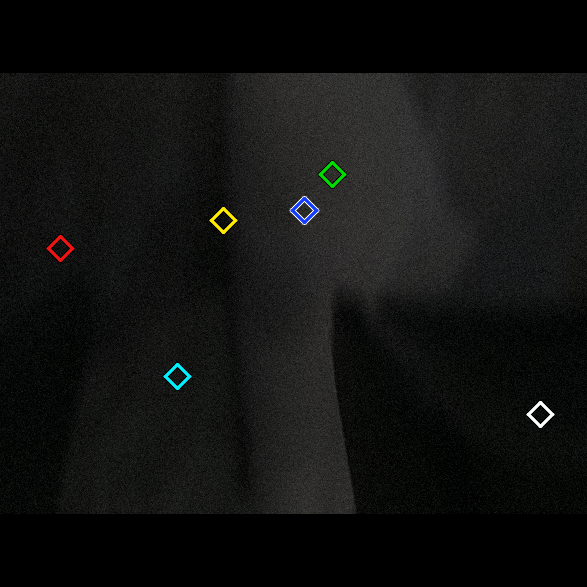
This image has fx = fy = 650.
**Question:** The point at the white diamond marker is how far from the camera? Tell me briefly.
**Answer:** Roughly 3.5 in from the viewpoint.

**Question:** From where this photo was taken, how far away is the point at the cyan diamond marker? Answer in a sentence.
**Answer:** The depth is 7.1 in.

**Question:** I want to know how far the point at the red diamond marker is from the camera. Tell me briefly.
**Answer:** Estimated at 5.7 in.

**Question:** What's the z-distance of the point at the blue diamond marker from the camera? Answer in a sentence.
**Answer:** Its depth is about 6.8 in.

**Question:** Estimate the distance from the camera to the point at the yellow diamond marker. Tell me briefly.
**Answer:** About 6.8 in from the camera.

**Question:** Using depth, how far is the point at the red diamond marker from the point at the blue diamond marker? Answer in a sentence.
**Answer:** That's roughly 2.6 in.

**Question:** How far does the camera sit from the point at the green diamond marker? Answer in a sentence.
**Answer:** The point at the green diamond marker sits about 6.9 in away.

